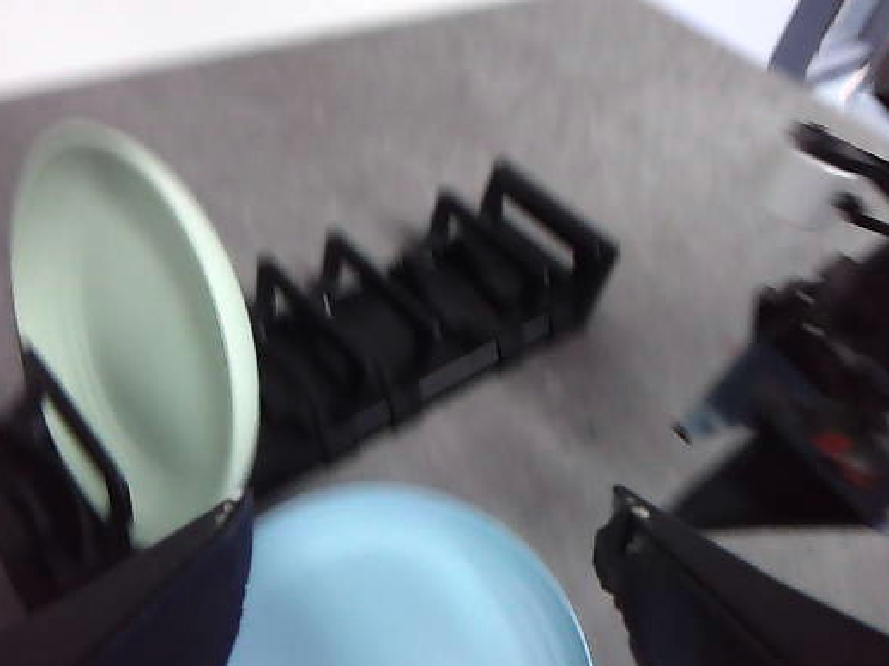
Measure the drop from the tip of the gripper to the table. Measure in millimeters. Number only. 275
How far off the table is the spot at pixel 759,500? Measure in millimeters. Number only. 136
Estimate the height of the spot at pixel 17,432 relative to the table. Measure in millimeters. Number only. 32
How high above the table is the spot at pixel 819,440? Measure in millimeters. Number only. 169
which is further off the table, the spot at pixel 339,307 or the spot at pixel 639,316 spot at pixel 339,307
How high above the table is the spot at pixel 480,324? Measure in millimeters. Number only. 21
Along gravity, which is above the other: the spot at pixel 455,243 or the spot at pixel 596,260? spot at pixel 596,260
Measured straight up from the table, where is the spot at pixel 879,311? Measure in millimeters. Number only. 214
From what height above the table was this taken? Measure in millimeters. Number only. 390
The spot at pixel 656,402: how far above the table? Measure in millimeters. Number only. 0
